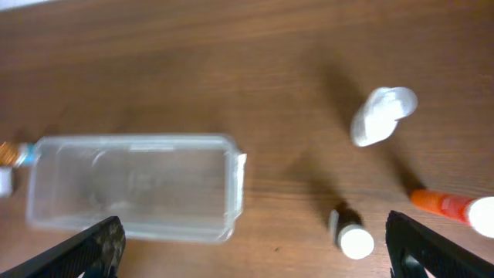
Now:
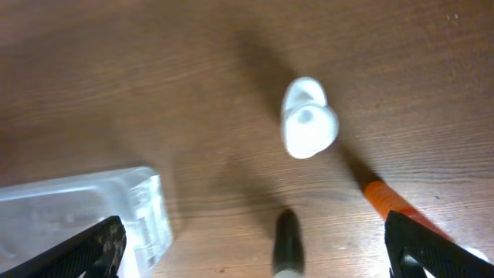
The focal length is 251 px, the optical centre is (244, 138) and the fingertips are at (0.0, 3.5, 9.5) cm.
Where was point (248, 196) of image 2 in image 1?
[312, 186]
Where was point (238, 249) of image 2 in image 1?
[296, 231]
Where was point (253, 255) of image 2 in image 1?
[307, 239]
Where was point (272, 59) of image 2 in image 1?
[349, 86]
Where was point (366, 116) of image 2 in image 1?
[416, 137]
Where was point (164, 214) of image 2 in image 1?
[242, 188]
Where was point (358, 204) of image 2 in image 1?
[403, 206]
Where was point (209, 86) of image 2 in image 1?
[298, 97]
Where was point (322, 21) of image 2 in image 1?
[389, 66]
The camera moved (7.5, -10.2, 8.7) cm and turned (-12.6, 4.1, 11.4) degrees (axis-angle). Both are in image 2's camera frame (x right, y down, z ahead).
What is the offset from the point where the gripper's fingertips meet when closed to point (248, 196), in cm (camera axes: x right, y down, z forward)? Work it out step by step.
In image 1: (312, 186)
Lens distortion: small
Without the rotation = (312, 186) rotated by (12.6, -4.1, -11.4) degrees = (295, 118)
Disparity in y = 118 - 196 = -78 px
Pixels from centre = 118 - 138 = -20 px
Depth = (focal length × move down - pixels from centre × move ahead) / disparity = (251 × (-10.2) - (-20) × 8.7) / (-78) = (-2560.2 - (-174)) / (-78) = -2386.2 / (-78) = 30.6 cm
Right of the camera = (x - centre x) × depth / focal length = (248 - 244) × 30.6 / 251 = 0.5 cm
Down from the camera = (y - centre y) × depth / focal length = (196 - 138) × 30.6 / 251 = 7.1 cm
From the fingertips = (right, down, depth) - fingertips = (0.5, 7.1, 30.6) - (0.0, 3.5, 9.5) = (0.5, 3.6, 21.1) cm
Between the fingers? no
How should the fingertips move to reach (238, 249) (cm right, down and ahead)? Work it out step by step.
In image 1: (296, 231)
Lens distortion: small
Without the rotation = (296, 231) rotated by (12.6, -4.1, -11.4) degrees = (286, 162)
Disparity in y = 162 - 249 = -87 px
Pixels from centre = 162 - 138 = 24 px
Depth = (focal length × move down - pixels from centre × move ahead) / disparity = (251 × (-10.2) - 24 × 8.7) / (-87) = (-2560.2 - 208.8) / (-87) = -2769 / (-87) = 31.8 cm
Right of the camera = (x - centre x) × depth / focal length = (238 - 244) × 31.8 / 251 = -0.8 cm
Down from the camera = (y - centre y) × depth / focal length = (249 - 138) × 31.8 / 251 = 14.1 cm
From the fingertips = (right, down, depth) - fingertips = (-0.8, 14.1, 31.8) - (0.0, 3.5, 9.5) = (-0.8, 10.6, 22.3) cm
Between the fingers? no
